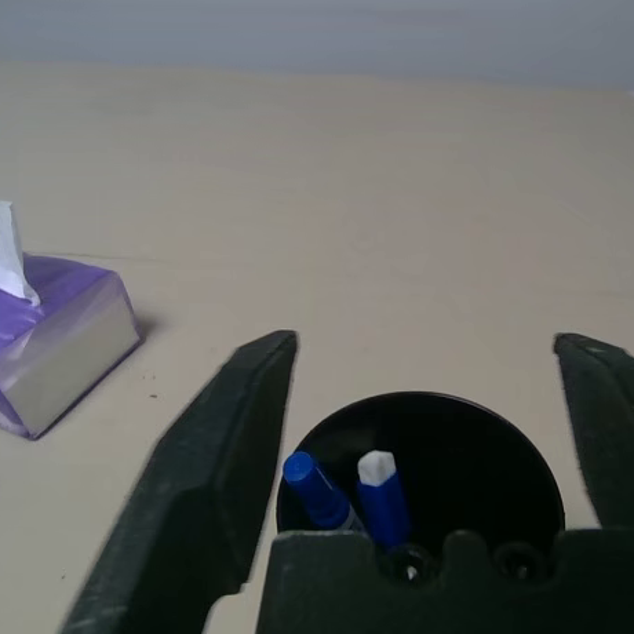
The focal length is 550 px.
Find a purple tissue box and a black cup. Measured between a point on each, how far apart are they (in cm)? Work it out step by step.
Purple tissue box: pixel (15, 361), depth ≈ 29.7 cm
Black cup: pixel (473, 474), depth ≈ 19.3 cm
Gap across the image ≈ 23.2 cm
Depth gap = 29.7 - 19.3 = 10.4 cm
Total distance = sqrt(gap across the image^2 + depth gap^2) = sqrt(23.2^2 + 10.4^2) = 25.4 cm
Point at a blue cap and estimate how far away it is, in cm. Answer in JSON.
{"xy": [325, 503], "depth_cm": 16.4}
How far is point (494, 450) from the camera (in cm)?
18.7
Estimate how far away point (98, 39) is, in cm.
134.2
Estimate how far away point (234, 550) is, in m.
0.082
